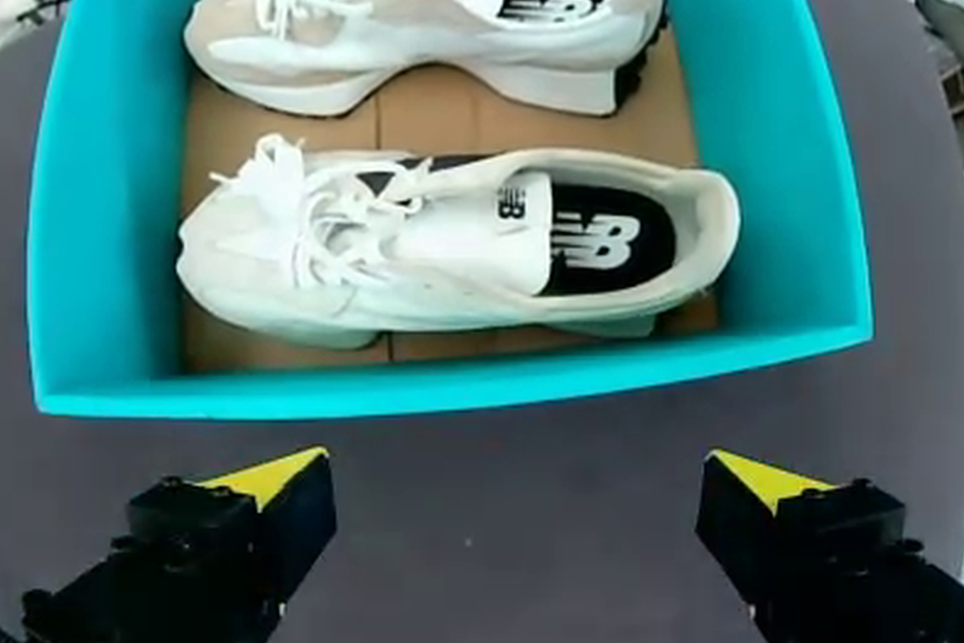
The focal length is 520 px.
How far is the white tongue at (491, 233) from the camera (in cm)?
21.5
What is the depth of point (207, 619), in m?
0.052
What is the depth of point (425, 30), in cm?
23.5
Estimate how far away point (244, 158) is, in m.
0.299
